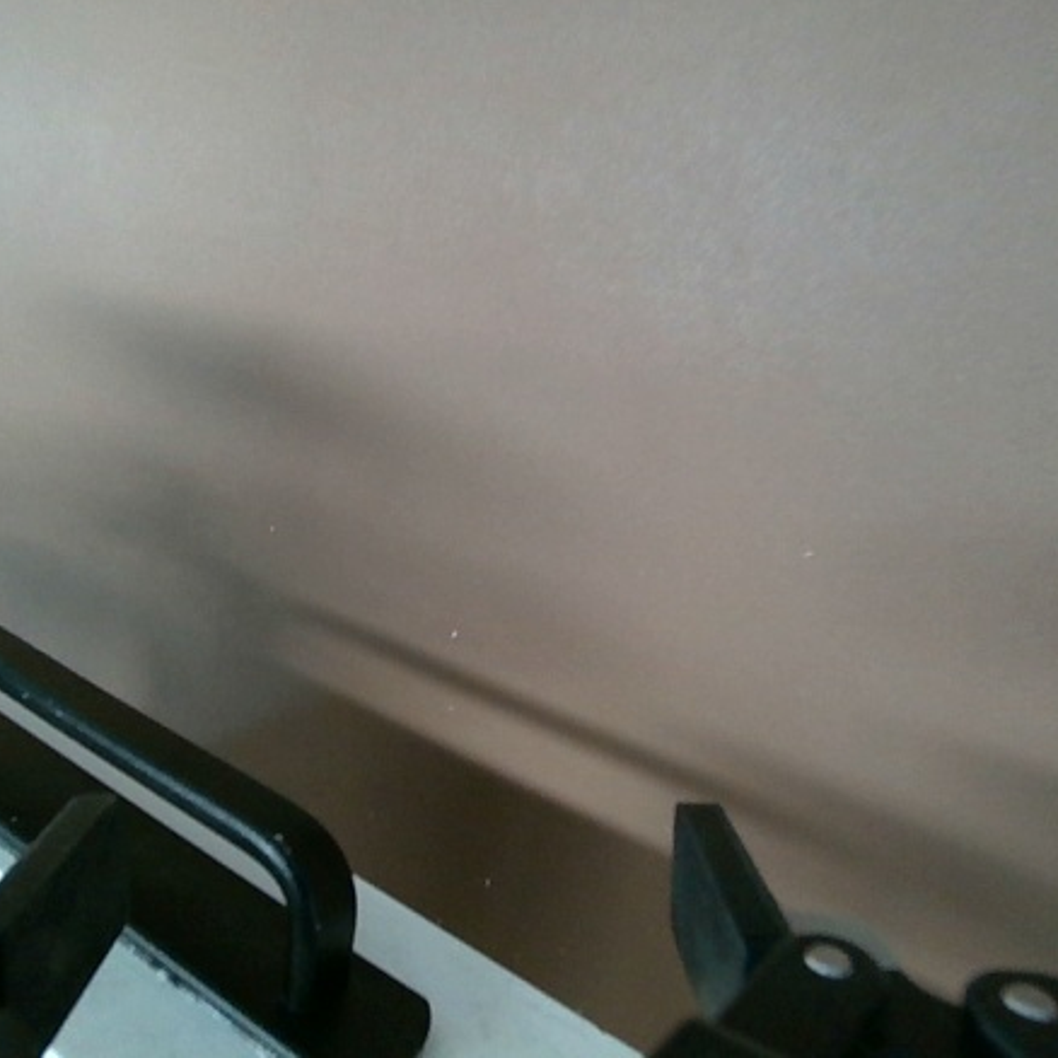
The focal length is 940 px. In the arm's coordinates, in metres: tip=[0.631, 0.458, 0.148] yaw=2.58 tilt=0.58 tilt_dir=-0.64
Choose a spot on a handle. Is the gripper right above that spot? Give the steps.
Handle: at (208, 791)
Going straight down, the gripper lands at: (691, 643)
Offset right in the picture ≈ -0.045 m
Offset up in the picture ≈ -0.002 m
Picture right, in the arm's axes = (cos(yaw), sin(yaw)) = (cos(2.58), sin(2.58)) = (-0.846, 0.533)
Picture up, in the arm's axes = (-sin(yaw), cos(yaw)) = (-0.533, -0.846)
Move = offset right × picture right + offset up × picture up = -0.045 × (-0.846, 0.533) + (-0.002) × (-0.533, -0.846) = (0.039, -0.022) m
New position = tip + move = (0.631, 0.458) + (0.039, -0.022) = (0.670, 0.436) m
Length of the move = √(0.039² + (-0.022)²) = 0.045 m
Lined up (within 0.02 m)? 0.045 ≥ 0.02, so no
